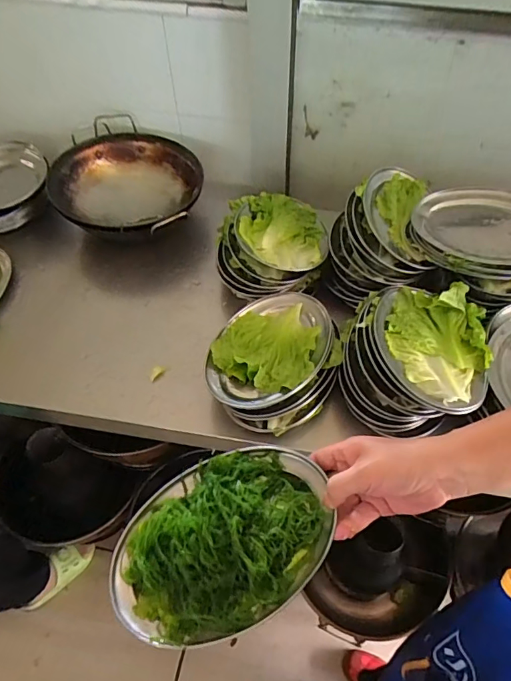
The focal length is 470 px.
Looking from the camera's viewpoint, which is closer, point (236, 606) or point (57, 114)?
point (236, 606)

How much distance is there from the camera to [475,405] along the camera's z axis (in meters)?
0.534

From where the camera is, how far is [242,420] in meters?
0.587

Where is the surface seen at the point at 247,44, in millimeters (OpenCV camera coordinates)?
(-10, -429, 742)

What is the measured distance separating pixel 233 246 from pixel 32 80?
1.616 feet

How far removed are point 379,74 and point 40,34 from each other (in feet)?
1.808

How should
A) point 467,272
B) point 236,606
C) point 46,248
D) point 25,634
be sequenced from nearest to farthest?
point 236,606 → point 467,272 → point 46,248 → point 25,634

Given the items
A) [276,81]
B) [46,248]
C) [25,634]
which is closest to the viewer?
[276,81]

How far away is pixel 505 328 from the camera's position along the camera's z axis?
624mm

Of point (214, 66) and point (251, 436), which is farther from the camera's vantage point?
point (214, 66)

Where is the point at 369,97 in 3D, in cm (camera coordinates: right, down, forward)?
(19.3, -40.1, 83.1)

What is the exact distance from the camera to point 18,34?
0.834 metres

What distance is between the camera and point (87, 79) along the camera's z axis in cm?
86.0

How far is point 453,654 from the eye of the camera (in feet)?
1.230

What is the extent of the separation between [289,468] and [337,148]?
623 millimetres

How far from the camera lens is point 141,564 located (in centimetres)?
39.4

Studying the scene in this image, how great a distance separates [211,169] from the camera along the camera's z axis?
3.133 feet

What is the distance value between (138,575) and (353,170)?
2.490ft

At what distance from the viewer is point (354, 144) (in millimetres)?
843

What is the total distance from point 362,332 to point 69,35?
2.208ft

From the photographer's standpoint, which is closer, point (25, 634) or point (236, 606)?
point (236, 606)

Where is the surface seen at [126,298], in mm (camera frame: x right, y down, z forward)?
(-216, -64, 805)

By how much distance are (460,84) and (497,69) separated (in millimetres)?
60
